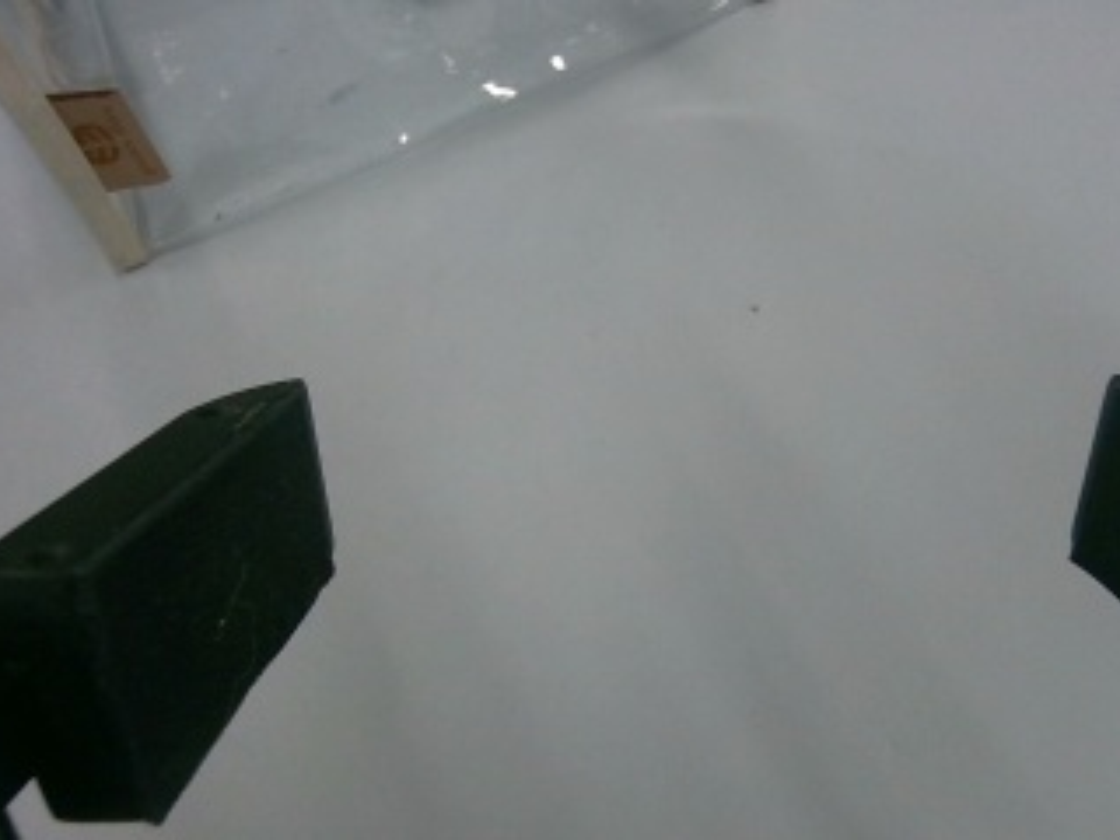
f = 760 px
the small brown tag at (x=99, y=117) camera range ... 8.1 inches
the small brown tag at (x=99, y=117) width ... 0.6 inches
